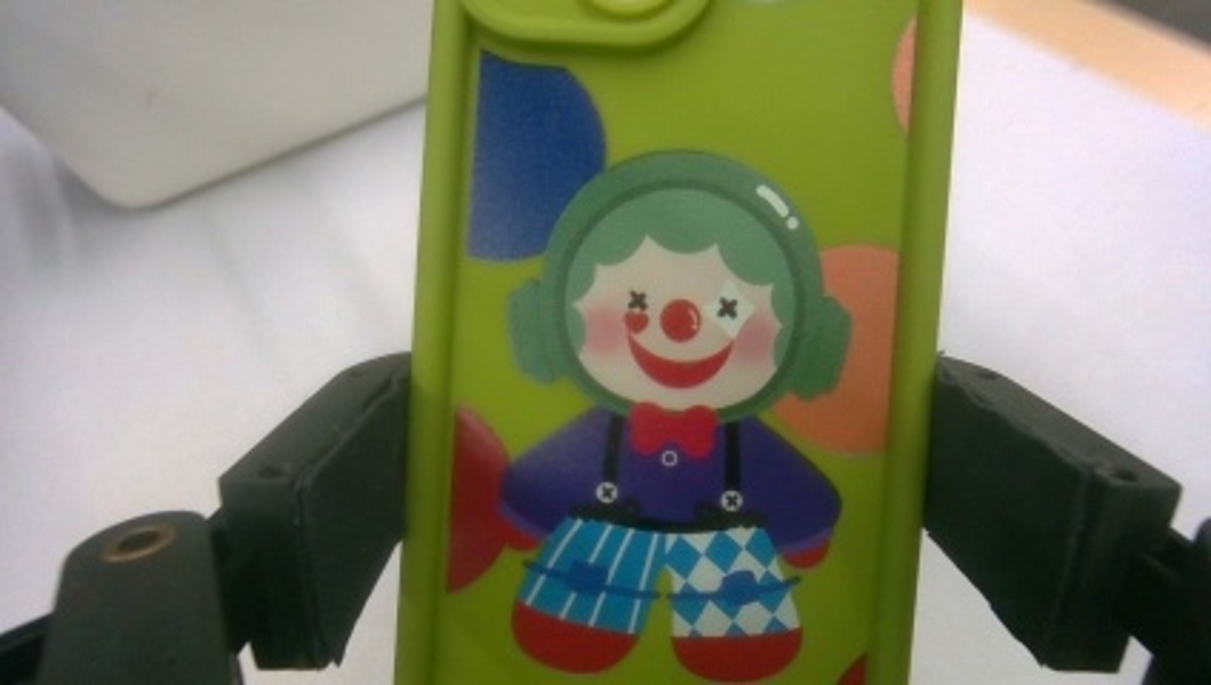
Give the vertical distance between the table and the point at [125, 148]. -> about 1.2 inches
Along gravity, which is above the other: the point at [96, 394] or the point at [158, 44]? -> the point at [158, 44]
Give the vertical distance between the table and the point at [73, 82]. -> about 2.4 inches
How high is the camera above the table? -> about 7.2 inches
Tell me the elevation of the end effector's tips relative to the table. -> about 3.4 inches
